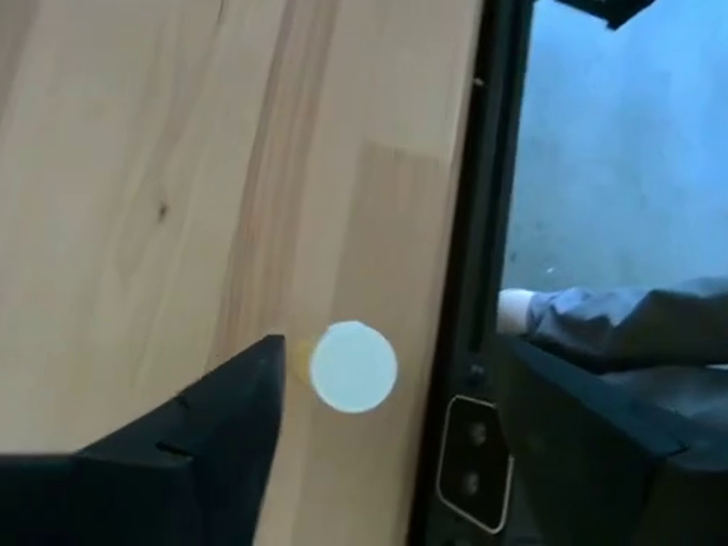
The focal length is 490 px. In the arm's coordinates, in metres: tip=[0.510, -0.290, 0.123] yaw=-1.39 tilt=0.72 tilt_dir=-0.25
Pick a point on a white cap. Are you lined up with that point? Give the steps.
White cap: at (354, 369)
Spot straight below the gripper: (323, 380)
Gap right in the image: about 0.010 m
Gap up in the image: about 0.004 m
Image right, in the arm's axes = (cos(yaw), sin(yaw)) = (cos(-1.39), sin(-1.39)) = (0.180, -0.984)
Image up, in the arm's axes = (-sin(yaw), cos(yaw)) = (0.984, 0.180)
Move = gap right * image right + gap up * image up = 0.010 * (0.180, -0.984) + 0.004 * (0.984, 0.180) = (0.006, -0.009) m
Goal = tip + move = (0.510, -0.290) + (0.006, -0.009) = (0.516, -0.299) m
Length of the move = sqrt(0.006^2 + (-0.009)^2) = 0.011 m
Lined up (within 0.02 m)? 0.011 < 0.02, so yes
